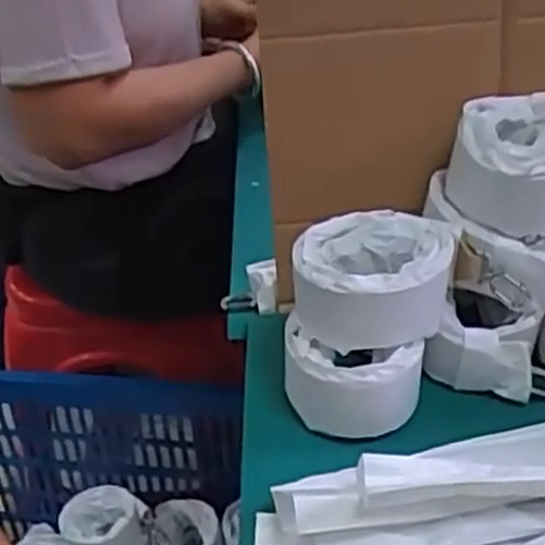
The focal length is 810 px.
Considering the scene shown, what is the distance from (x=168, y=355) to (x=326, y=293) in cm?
62.0

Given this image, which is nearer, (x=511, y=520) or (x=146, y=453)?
(x=511, y=520)

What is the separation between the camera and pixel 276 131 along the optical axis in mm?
857

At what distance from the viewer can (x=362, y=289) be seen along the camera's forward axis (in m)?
0.472

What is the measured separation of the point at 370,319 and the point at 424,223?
0.082m

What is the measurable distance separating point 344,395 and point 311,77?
36.7 centimetres

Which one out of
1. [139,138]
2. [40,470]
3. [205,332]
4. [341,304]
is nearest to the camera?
[341,304]

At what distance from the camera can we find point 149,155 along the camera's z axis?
2.847 ft

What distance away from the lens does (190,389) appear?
101.5 cm

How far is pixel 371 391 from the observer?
480 mm

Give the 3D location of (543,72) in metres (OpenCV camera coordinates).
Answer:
(0.192, -0.142, 0.573)

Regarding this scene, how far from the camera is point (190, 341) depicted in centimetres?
105.1

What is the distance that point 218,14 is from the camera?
106.5cm

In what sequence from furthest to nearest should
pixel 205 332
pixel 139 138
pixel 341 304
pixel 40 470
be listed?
pixel 40 470 > pixel 205 332 > pixel 139 138 > pixel 341 304

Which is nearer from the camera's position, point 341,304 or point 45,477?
point 341,304

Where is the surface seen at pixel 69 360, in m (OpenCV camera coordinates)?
(-0.278, 0.120, 1.118)

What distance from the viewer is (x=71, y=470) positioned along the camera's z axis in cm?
114.4

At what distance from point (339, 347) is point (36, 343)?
2.375ft

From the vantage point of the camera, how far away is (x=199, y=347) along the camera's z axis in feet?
3.465

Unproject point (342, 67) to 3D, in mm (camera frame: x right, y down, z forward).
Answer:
(62, -182, 719)

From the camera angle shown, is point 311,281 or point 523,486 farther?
point 311,281

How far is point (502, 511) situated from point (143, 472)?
75.7cm

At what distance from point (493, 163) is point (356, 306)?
0.396 ft
